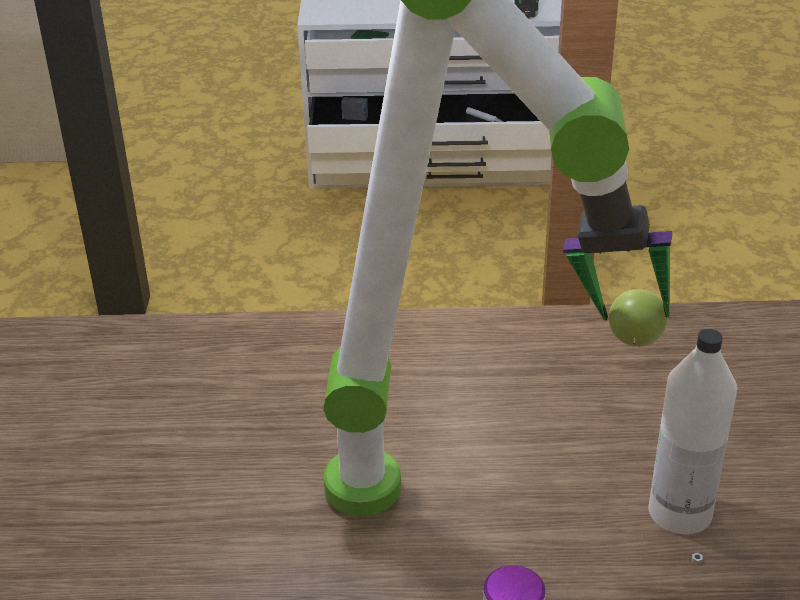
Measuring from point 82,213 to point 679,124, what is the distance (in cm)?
194.9

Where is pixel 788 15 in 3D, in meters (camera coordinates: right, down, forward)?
(1.453, -1.064, 4.573)

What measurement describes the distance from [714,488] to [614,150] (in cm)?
55.9

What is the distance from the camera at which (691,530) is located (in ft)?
5.48

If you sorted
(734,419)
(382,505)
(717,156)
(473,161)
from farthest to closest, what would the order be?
(717,156)
(473,161)
(734,419)
(382,505)

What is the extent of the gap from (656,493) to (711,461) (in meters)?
0.11

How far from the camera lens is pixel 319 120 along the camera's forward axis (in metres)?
3.52

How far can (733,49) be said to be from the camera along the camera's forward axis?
4.35m

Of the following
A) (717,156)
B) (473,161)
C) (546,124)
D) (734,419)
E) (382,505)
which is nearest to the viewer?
(546,124)

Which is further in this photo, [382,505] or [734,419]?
[734,419]

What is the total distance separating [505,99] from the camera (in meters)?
3.53

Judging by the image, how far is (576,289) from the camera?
3086mm

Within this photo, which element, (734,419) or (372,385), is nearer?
(372,385)

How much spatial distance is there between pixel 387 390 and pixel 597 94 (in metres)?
0.51

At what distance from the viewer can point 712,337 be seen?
1.52 metres

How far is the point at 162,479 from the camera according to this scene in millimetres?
1775

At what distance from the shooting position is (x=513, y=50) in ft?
4.21

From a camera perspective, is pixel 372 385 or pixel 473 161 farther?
pixel 473 161

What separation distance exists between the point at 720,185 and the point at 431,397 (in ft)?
6.51

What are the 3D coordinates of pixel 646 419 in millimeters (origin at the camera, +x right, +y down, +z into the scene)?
(375, 182, 1861)

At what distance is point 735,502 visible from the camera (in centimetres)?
172.0

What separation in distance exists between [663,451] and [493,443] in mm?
294

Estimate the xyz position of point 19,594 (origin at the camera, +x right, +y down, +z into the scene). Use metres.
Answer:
(-0.501, 0.387, 1.609)
